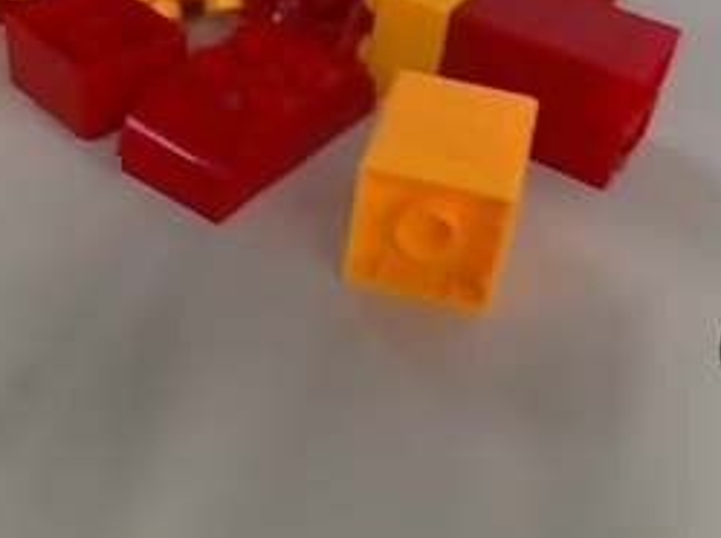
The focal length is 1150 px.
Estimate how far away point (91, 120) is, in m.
0.256
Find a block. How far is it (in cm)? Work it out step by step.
Position in the image: (453, 143)
Edges: (414, 295), (463, 86)
Apparent size = √((463 − 414)² + (295 − 86)²) = 215 px
Physical size ≈ 4.4 cm
Depth = focal length × physical size / apparent size = 1150 × 4.4 / 215 = 23.5 cm
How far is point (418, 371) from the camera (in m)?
0.218
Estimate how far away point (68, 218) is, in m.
0.244
